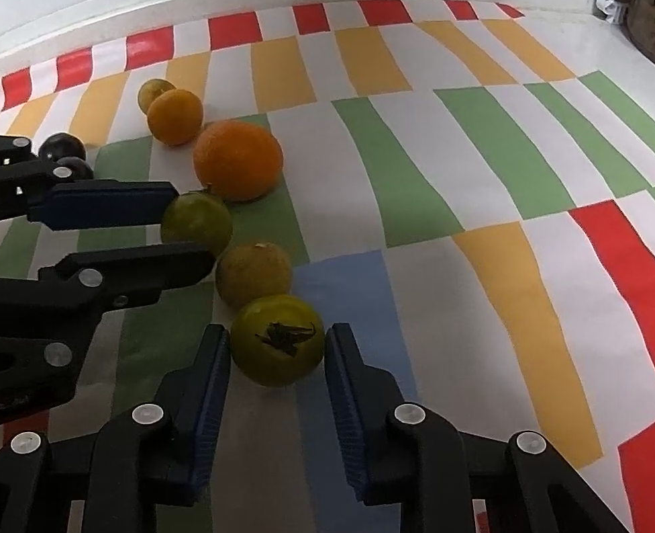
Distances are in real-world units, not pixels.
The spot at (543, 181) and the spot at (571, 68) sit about 15.5 centimeters from each other.
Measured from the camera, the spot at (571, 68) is 26.1 centimeters away.
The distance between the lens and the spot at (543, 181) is 19.3 centimeters.
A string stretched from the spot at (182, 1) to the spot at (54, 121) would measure 14.7 centimeters.
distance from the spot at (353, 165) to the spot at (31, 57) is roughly 31.5 centimeters
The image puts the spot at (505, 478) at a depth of 7.2 centimeters.
